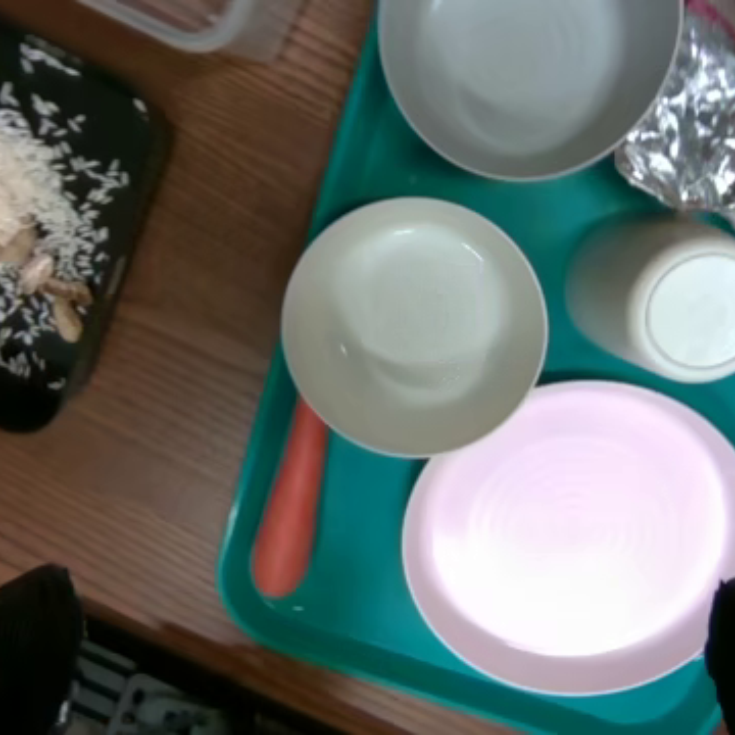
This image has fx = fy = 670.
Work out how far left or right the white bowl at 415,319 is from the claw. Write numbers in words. right one centimetre
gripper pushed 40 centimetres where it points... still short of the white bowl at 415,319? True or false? false
